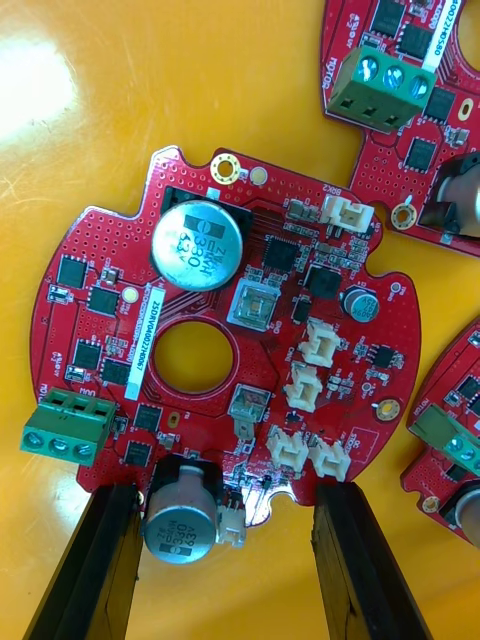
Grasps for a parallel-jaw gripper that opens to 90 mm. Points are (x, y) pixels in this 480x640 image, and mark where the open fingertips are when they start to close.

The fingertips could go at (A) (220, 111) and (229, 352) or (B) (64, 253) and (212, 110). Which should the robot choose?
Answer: A

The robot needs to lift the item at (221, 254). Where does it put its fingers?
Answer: [[103, 211], [288, 275]]

